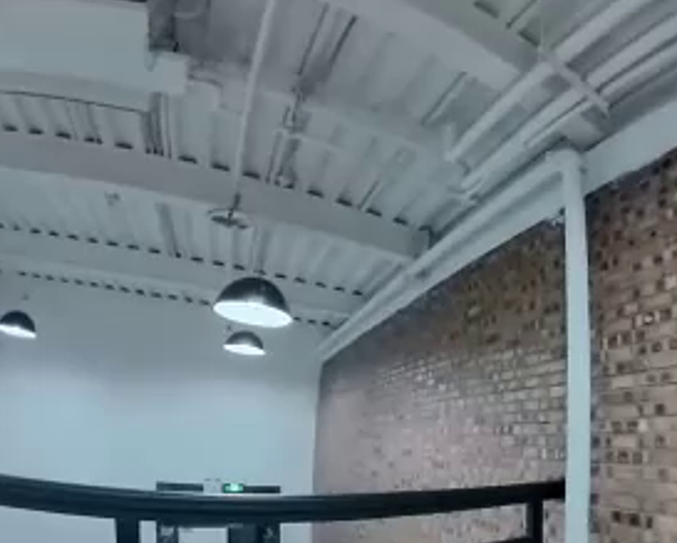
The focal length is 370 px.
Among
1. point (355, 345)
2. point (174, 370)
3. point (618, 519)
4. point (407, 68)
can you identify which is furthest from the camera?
point (174, 370)

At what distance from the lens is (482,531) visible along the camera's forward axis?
1.63 meters

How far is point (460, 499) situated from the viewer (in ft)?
3.46

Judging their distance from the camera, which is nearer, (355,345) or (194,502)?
(194,502)

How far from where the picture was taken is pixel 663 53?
42.67 inches

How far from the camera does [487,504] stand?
42.21 inches

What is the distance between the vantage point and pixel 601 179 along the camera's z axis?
1.57 meters

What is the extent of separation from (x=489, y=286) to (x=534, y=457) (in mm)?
1161

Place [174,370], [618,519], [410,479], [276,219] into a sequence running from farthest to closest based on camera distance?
[174,370]
[276,219]
[410,479]
[618,519]

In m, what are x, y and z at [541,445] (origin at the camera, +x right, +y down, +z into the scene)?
(0.910, 0.796, 1.432)

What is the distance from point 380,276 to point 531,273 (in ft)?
9.30

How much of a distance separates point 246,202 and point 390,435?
7.445 feet

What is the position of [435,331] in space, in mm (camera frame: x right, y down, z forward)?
(732, 450, 2878)

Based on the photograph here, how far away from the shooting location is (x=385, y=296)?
379.4 centimetres

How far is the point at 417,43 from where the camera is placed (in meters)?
1.56

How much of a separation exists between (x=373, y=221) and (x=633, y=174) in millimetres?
2233

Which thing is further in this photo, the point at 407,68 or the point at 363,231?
the point at 363,231

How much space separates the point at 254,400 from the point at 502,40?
227.19 inches

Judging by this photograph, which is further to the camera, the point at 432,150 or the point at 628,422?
the point at 432,150

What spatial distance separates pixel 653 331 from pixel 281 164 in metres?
2.73

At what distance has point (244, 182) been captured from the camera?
316.9 cm

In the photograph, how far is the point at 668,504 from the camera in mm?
734

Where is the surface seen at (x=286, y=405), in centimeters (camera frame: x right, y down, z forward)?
(-93.0, 210.1, 614.2)
